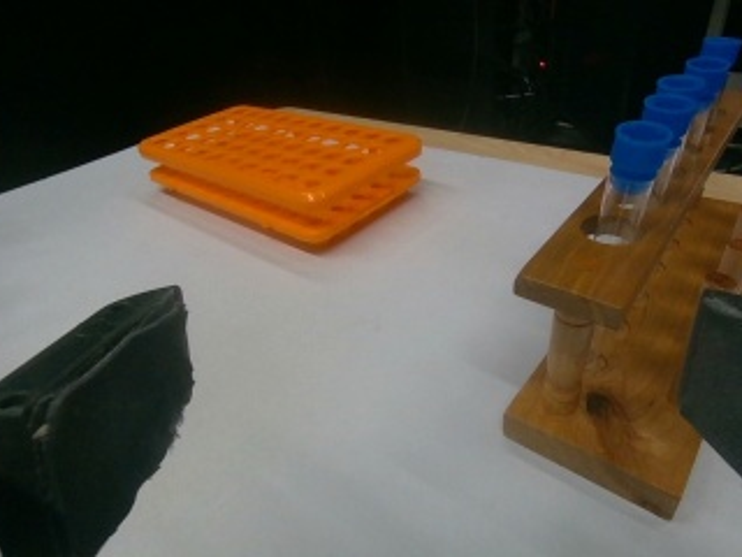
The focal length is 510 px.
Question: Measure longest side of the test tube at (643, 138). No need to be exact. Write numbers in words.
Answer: Four centimetres

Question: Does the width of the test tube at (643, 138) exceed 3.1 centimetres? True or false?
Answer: False

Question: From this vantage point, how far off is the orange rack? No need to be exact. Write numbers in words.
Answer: Thirty-six centimetres

